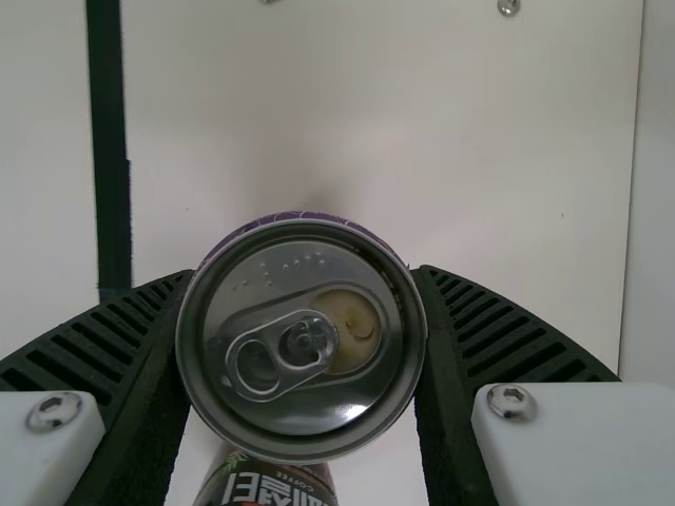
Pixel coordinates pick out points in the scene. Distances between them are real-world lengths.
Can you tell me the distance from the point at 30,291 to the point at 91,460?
0.701ft

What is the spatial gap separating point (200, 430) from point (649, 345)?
0.897ft

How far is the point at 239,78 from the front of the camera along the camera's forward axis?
23.1 centimetres

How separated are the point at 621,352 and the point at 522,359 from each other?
0.243 m

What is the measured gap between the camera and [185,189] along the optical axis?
233mm

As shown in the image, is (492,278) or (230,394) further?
(492,278)

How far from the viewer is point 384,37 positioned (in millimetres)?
236

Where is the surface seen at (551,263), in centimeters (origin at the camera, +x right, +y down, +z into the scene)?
(13.2, 0.7, 25.5)

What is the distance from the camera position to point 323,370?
89 mm

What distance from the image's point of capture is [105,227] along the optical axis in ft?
0.756

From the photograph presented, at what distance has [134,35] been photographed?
22.4 cm

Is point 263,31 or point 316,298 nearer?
point 316,298

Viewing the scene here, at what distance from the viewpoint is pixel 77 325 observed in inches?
3.38

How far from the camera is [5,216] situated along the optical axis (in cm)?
22.5

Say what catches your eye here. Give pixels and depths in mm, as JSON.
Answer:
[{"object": "standing can", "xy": [294, 415], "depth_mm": 90}]

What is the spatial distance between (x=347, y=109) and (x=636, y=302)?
0.214m

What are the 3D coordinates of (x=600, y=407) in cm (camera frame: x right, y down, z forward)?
(4.0, 2.4, 6.2)

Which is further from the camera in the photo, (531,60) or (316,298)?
(531,60)
